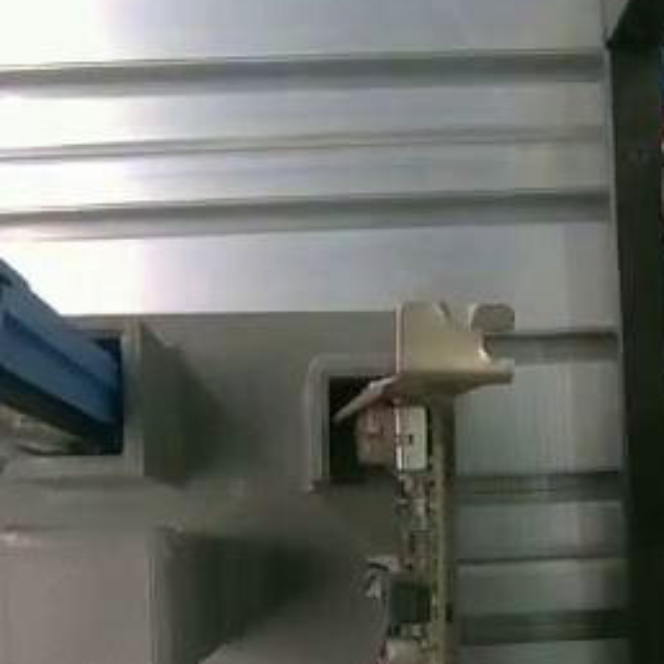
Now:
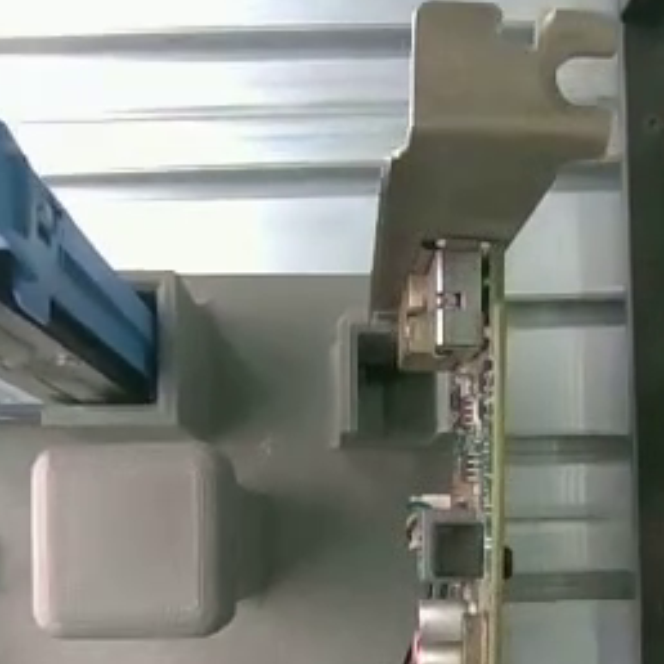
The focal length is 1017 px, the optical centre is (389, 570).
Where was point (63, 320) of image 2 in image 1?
[13, 385]
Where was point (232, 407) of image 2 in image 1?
[203, 450]
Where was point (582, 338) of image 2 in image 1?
[571, 373]
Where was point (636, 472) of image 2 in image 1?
[629, 510]
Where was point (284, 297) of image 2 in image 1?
[259, 334]
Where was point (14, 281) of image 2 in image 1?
out of view
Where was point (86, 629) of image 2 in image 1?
out of view
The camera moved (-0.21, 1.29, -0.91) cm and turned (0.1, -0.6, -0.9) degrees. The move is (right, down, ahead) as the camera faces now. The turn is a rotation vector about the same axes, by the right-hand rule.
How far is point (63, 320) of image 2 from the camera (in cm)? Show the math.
Same point in image 1: (13, 385)
Lens distortion: small
Corrected for the turn = (13, 385) rotated by (-0.1, 0.6, 0.9) degrees = (28, 382)
Shift in y = 382 - 320 = 62 px
Pixels from centre = 382 - 570 = -188 px
Depth = (focal length · move down - pixels from centre · move ahead) / shift = (1017 · 1.29 - (-188) · (-0.91)) / 62 = (1311.93 - 171.08) / 62 = 1140.85 / 62 = 18.4 cm
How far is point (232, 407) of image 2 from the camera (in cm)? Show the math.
Same point in image 1: (203, 450)
Lens distortion: small
Corrected for the turn = (203, 450) rotated by (-0.1, 0.6, 0.9) degrees = (216, 449)
Shift in y = 449 - 407 = 42 px
Pixels from centre = 449 - 570 = -121 px
Depth = (focal length · move down - pixels from centre · move ahead) / shift = (1017 · 1.29 - (-121) · (-0.91)) / 42 = (1311.93 - 110.11) / 42 = 1201.82 / 42 = 28.6 cm
